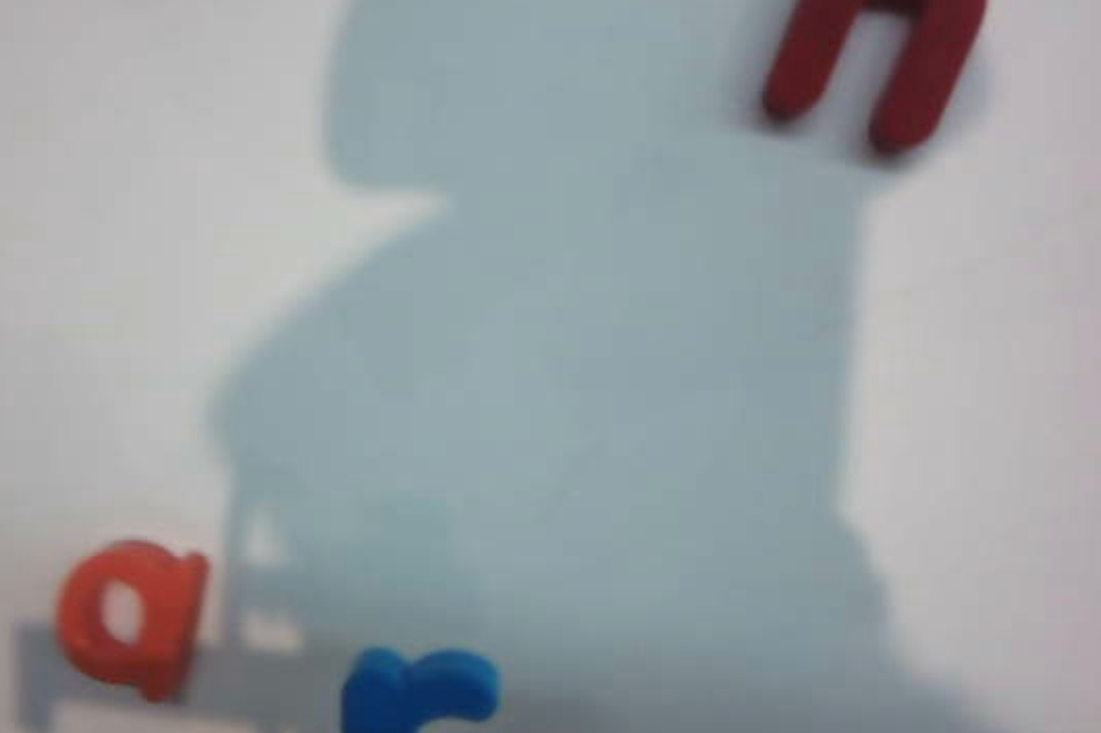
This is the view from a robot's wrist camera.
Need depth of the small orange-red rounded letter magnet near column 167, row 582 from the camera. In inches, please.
5.7
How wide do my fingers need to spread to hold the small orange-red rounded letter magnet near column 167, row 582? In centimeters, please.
2.2
